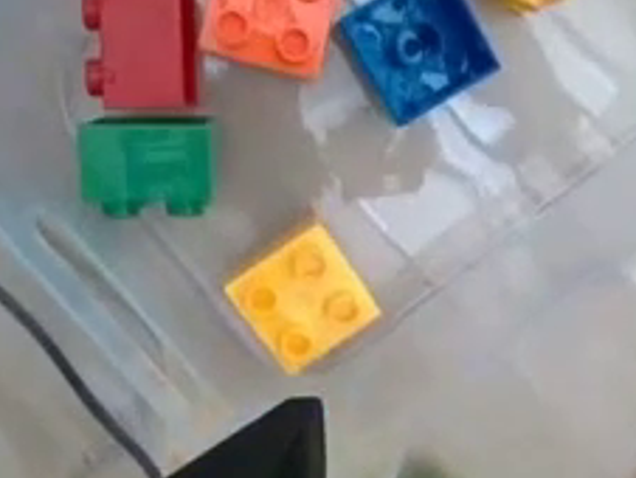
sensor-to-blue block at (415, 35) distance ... 10 inches
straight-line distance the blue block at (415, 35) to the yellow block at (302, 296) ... 3 inches
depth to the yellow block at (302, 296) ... 10 inches
